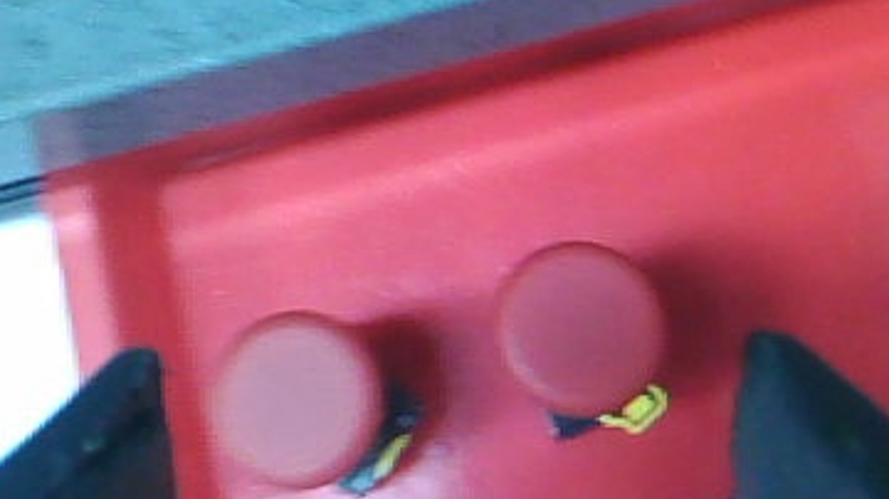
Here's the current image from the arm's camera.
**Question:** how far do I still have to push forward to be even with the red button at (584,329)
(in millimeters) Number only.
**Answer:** 136

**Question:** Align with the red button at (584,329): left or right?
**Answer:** right

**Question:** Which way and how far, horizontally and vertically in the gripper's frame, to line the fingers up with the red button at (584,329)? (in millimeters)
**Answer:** right by 26; down by 70

